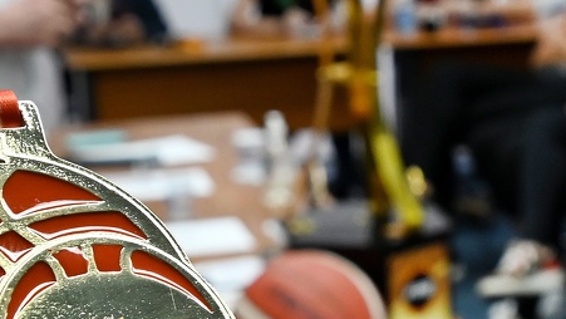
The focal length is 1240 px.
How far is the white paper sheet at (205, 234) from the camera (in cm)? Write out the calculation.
Edge pixels: (176, 241), (251, 232)
Actual size ≈ 15.5 cm
Size in pixels = √((251 − 176)² + (241 − 232)²) = 76 px
Distance from the camera = focal length × actual size / size in pixels = 1240 × 15.5 / 76 = 252.9 cm
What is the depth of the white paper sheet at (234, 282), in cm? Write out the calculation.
Edge pixels: (194, 263), (233, 310)
Actual size ≈ 11.1 cm
Size in pixels = √((233 − 194)² + (310 − 263)²) = 61 px
Distance from the camera = focal length × actual size / size in pixels = 1240 × 11.1 / 61 = 225.6 cm
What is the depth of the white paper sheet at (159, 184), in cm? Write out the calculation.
Edge pixels: (110, 181), (211, 177)
Actual size ≈ 24.6 cm
Size in pixels = √((211 − 110)² + (181 − 177)²) = 101 px
Distance from the camera = focal length × actual size / size in pixels = 1240 × 24.6 / 101 = 302.0 cm
